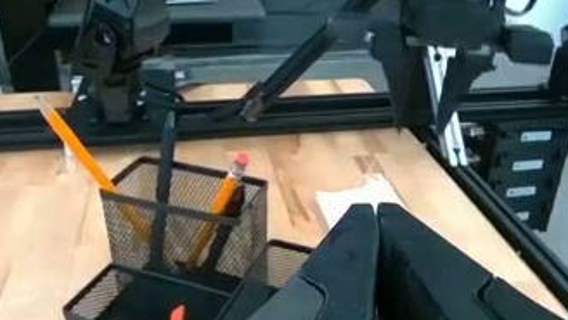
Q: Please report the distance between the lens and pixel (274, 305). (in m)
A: 0.067m.
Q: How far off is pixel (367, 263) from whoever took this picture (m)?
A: 0.078m.
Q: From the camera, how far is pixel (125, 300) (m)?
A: 0.415m.
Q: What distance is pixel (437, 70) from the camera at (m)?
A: 0.658m.
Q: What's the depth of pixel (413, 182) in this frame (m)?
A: 0.601m.
